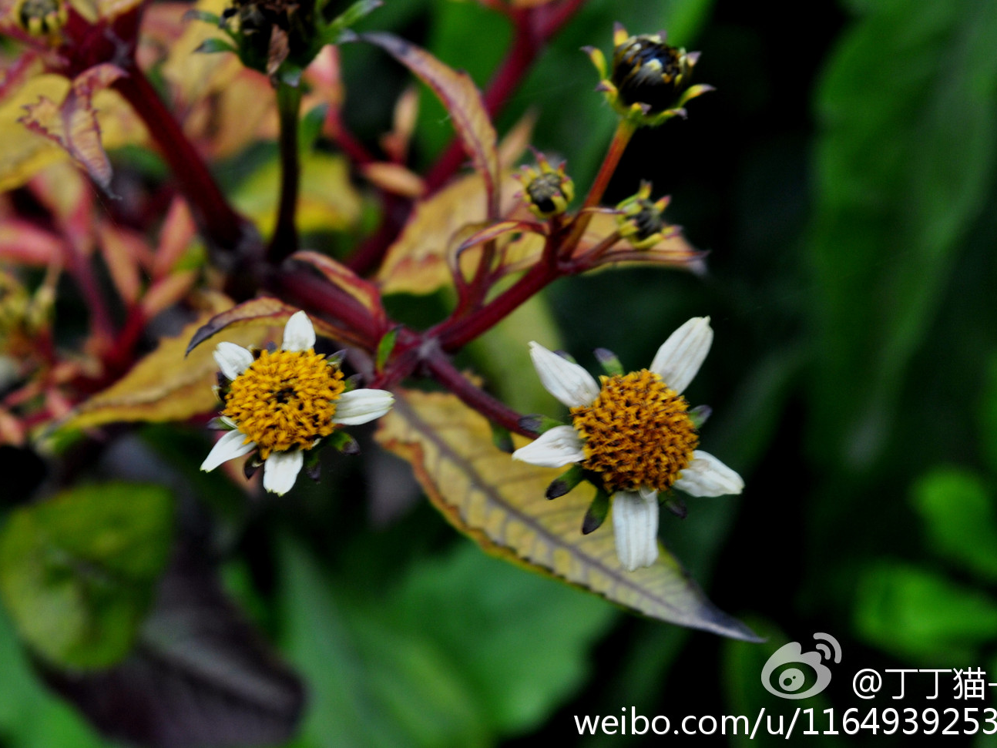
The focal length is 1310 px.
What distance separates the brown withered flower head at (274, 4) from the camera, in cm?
9.7 centimeters.

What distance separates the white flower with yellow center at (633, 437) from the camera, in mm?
That's 92 millimeters.

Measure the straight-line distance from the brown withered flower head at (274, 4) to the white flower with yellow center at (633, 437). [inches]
Roughly 1.6 inches in a straight line.

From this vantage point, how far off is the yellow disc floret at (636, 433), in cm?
Roughly 9.1 centimeters.

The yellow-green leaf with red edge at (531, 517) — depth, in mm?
Close to 101 millimeters.

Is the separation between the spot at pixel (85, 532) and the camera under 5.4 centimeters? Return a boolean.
false

